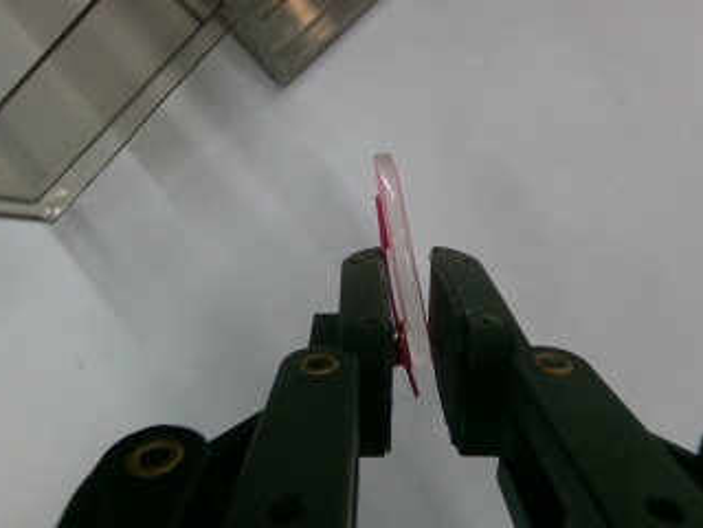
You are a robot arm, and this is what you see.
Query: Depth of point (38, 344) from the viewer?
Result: 16.1 centimetres
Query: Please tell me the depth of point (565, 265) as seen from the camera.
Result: 14.0 centimetres
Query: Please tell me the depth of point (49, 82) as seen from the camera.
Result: 9.8 centimetres
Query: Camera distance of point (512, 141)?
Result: 14.3 centimetres
